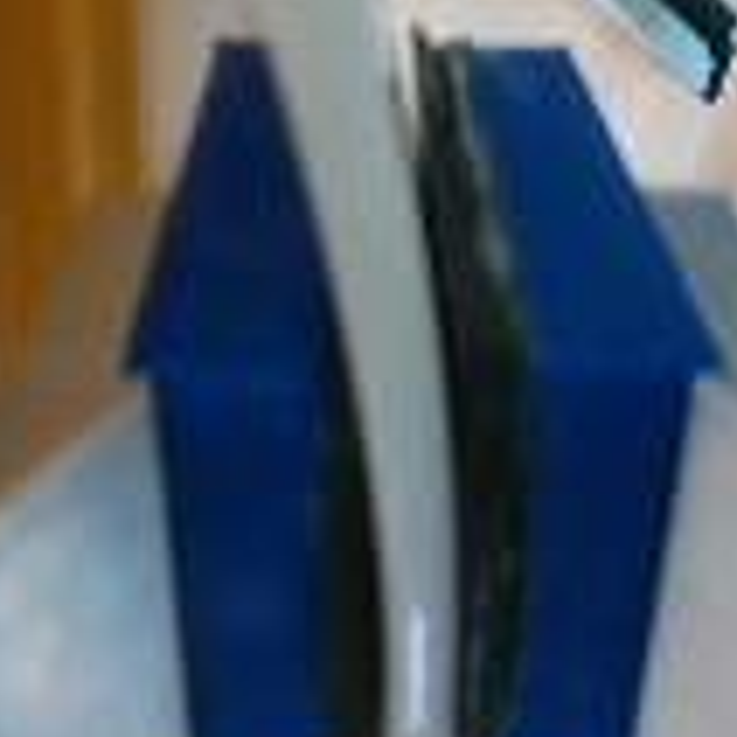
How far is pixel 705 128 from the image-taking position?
0.46 metres

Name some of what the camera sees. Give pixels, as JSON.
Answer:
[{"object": "bowl", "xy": [351, 253]}]

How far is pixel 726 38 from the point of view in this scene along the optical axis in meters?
0.43

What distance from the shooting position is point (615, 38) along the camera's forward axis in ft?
1.46

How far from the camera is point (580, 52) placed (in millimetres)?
443

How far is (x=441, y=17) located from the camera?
43.0 cm

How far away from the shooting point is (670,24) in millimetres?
420

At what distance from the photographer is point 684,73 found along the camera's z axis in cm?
41.6
